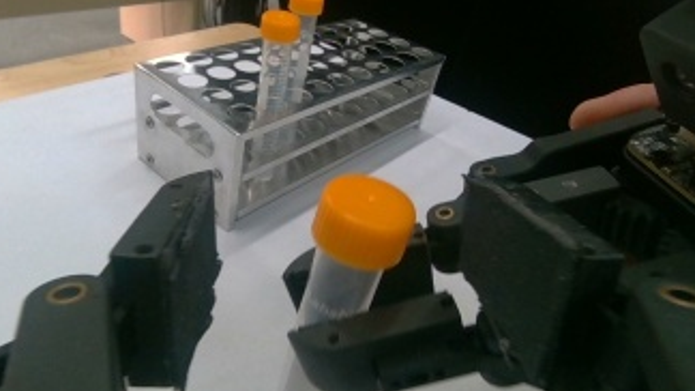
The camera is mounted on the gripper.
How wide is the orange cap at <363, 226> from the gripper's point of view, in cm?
Approx. 2 cm.
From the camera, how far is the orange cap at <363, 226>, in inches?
Approx. 4 in.
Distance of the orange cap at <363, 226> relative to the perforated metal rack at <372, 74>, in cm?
Approx. 28 cm.
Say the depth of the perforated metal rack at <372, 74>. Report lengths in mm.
Approx. 349 mm.
